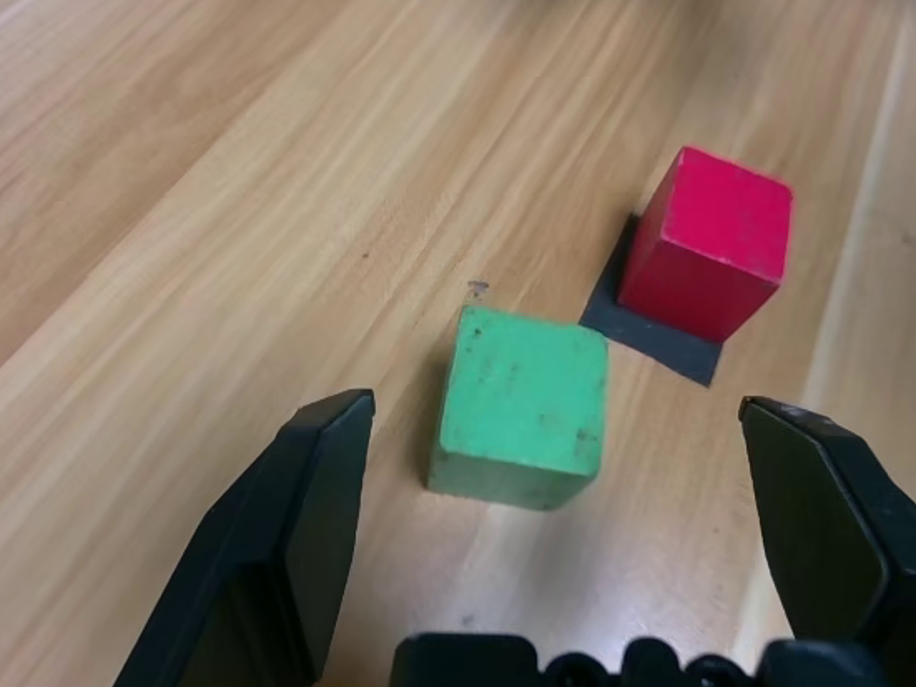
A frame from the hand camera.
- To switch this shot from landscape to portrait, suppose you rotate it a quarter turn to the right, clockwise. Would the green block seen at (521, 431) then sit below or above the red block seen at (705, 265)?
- Above.
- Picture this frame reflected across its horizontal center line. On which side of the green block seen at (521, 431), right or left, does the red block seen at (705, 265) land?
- Right.
